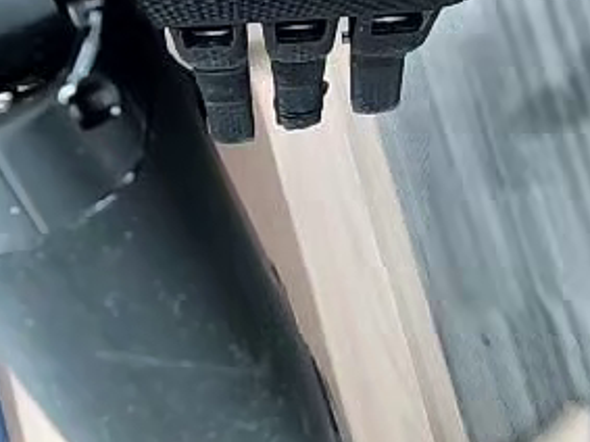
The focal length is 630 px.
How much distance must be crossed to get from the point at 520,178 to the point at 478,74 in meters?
0.108

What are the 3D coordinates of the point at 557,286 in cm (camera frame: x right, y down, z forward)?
(24.1, 5.9, 61.9)

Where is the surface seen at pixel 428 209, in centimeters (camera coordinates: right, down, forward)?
(13.8, -1.4, 68.0)

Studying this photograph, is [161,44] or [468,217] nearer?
[161,44]

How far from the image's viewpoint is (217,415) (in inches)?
2.86

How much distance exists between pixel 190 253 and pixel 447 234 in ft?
2.072

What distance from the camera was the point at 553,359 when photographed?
633 mm

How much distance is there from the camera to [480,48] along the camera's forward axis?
623mm

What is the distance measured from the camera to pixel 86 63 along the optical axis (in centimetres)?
5.3

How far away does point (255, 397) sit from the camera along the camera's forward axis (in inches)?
2.93

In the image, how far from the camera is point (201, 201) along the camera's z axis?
66 millimetres

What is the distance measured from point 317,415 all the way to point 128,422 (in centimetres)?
2.6

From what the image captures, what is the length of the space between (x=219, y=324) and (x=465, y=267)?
626 mm

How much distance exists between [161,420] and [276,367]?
15mm

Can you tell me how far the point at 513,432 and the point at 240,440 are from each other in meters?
0.657

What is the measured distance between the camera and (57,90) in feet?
0.169

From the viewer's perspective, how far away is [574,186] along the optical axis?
1.956 ft

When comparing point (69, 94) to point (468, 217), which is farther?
point (468, 217)

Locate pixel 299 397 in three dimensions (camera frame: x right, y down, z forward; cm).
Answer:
(0.0, 2.2, 8.0)

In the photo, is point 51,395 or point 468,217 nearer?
point 51,395

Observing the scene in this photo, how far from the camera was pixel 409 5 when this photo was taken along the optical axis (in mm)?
75
